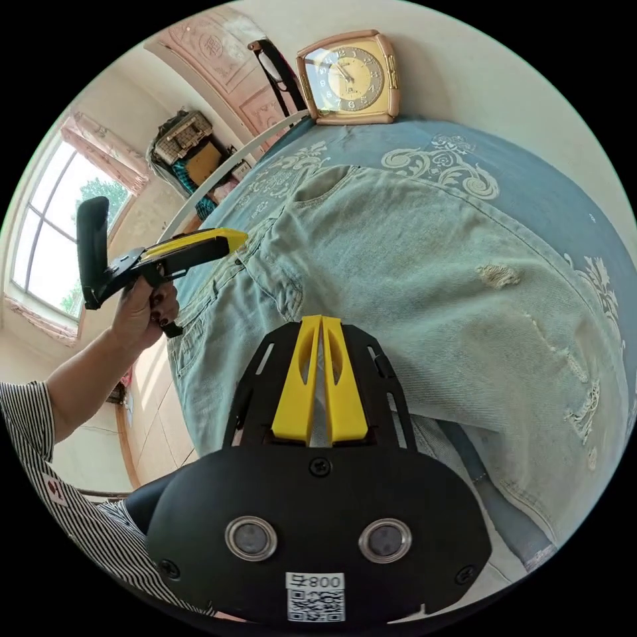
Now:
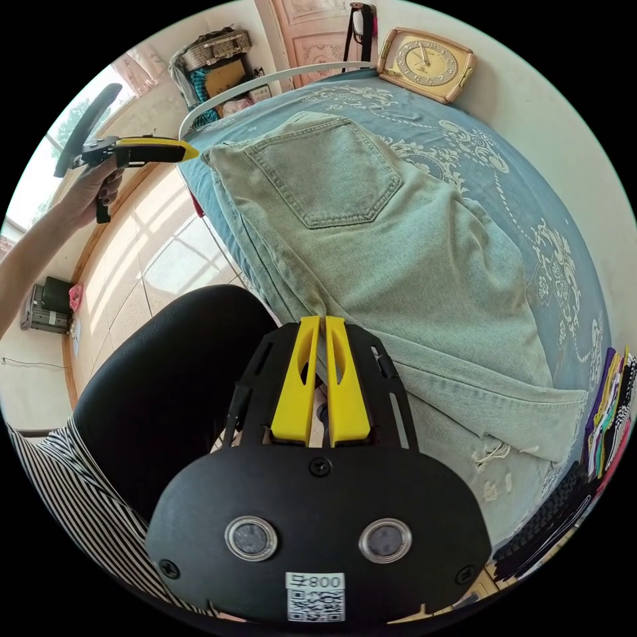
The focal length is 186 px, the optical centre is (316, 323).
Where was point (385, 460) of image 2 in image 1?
on the gripper
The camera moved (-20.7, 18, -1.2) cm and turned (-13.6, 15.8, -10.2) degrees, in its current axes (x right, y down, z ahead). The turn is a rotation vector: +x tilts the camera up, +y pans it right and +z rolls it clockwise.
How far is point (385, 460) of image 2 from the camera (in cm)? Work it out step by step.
Same point in image 1: it moves with the camera, so can't triangulate
Estimated depth ≈ 4.5 cm
